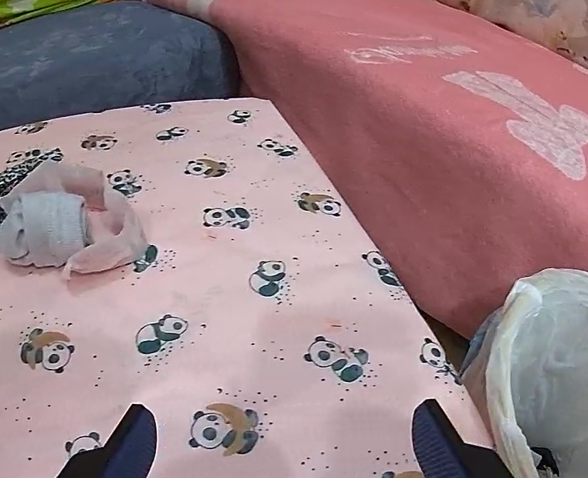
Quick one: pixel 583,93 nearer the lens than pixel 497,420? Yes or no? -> no
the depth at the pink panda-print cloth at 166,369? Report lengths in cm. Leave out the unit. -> 22.6
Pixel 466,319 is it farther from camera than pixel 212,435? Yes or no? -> yes
